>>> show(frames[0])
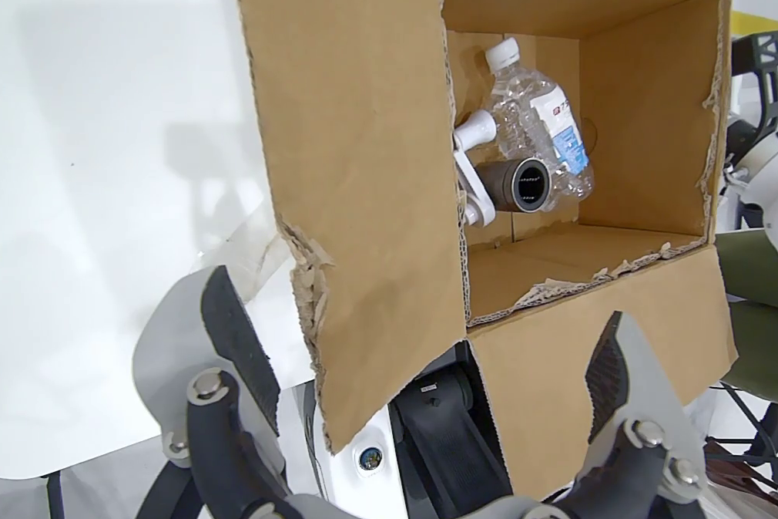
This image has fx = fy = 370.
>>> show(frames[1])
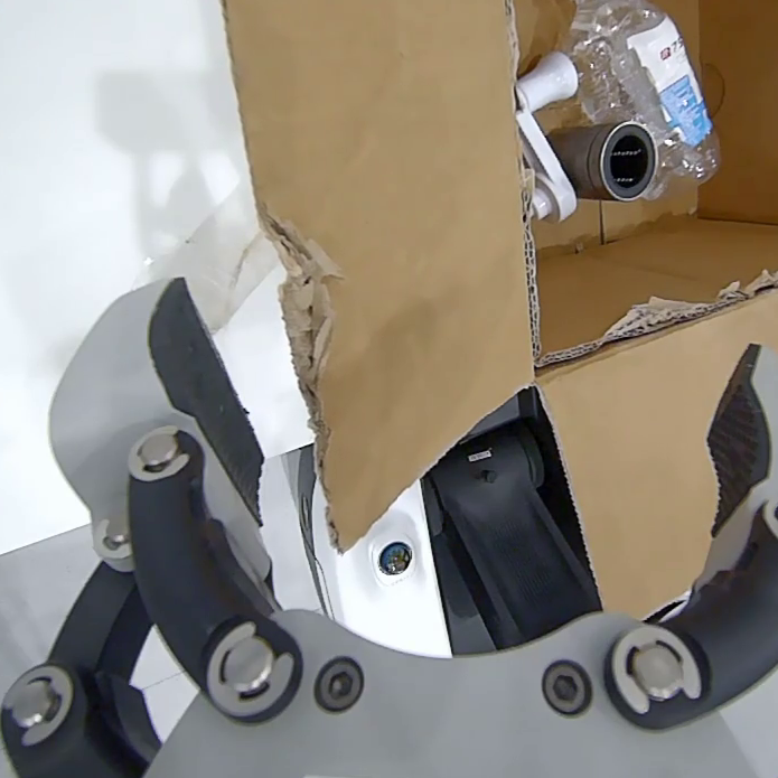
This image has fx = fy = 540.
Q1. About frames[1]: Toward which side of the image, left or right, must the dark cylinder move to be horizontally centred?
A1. Left.

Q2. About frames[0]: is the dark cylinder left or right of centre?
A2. Right.

